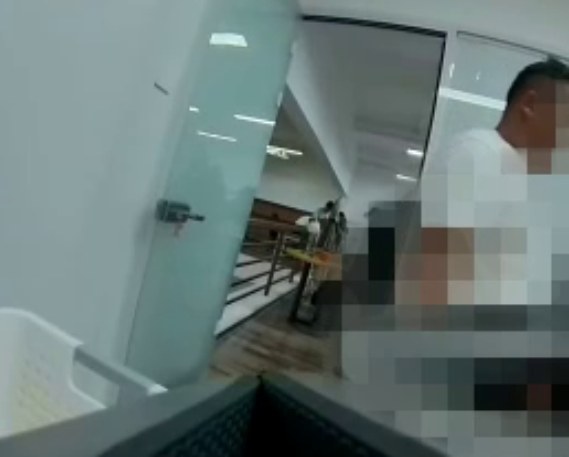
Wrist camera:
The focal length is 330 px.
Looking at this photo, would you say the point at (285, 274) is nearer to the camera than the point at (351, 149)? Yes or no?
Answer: No.
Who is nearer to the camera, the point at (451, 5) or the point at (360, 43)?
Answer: point at (451, 5)
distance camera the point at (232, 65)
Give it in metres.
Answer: 1.27
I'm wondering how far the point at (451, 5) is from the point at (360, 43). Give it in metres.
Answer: 0.66
